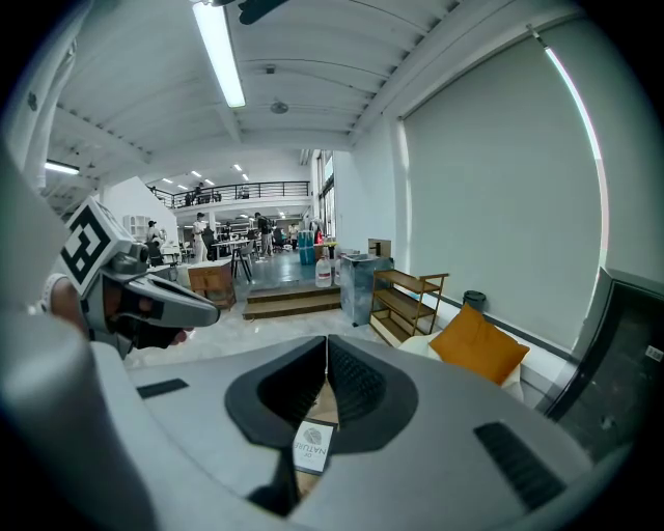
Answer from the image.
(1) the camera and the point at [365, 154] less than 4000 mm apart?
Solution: yes
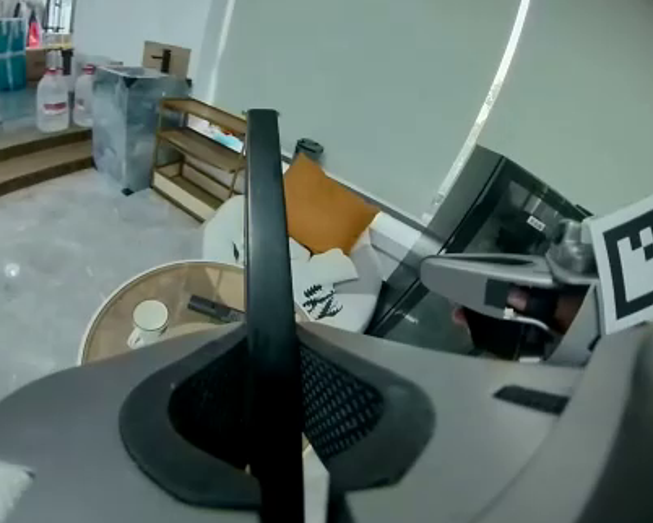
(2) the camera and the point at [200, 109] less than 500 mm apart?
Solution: no
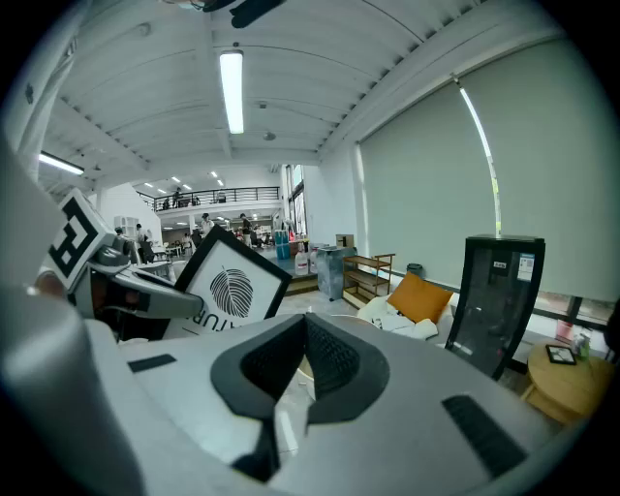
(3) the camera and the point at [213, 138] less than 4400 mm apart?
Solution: yes
